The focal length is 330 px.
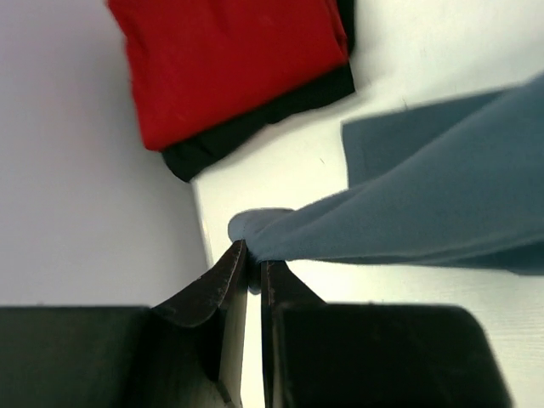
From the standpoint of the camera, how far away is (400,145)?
0.979 feet

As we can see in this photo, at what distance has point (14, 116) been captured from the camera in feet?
1.196

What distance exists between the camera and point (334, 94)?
0.997 ft

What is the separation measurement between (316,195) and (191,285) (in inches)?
11.03

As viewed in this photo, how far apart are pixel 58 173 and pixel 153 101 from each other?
0.141 metres

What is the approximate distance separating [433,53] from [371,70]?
0.180 feet

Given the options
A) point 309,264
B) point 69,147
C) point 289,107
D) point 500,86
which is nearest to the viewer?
point 500,86

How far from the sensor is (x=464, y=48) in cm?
27.2

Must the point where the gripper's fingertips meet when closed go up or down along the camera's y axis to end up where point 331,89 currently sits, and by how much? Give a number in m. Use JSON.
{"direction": "up", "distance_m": 0.126}

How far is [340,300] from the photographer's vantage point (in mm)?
350

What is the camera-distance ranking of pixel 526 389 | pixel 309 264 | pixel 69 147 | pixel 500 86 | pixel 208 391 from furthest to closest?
pixel 69 147 > pixel 309 264 > pixel 500 86 > pixel 208 391 > pixel 526 389

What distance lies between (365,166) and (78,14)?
0.443m

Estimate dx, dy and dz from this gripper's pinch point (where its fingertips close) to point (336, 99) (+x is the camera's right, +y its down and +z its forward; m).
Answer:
(0.068, -0.119, 0.158)

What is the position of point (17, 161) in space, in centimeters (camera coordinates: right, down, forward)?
(-27.4, -5.3, 35.8)

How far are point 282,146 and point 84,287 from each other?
28.3 centimetres

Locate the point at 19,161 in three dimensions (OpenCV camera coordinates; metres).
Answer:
(-0.273, -0.053, 0.360)

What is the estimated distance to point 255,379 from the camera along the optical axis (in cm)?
42.9

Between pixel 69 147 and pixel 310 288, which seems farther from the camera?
pixel 69 147

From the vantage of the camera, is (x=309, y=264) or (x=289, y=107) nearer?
(x=289, y=107)

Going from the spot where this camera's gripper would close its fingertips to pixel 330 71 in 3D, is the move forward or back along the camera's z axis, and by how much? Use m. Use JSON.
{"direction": "forward", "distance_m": 0.145}

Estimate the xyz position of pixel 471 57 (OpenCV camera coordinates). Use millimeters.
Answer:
(166, -125, 270)

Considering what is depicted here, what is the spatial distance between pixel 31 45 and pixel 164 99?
18.3 centimetres

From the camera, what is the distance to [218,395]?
84mm

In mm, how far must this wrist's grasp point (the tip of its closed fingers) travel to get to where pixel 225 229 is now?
300

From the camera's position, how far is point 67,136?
406 millimetres

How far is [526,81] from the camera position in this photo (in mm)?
248

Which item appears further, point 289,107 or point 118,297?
point 118,297
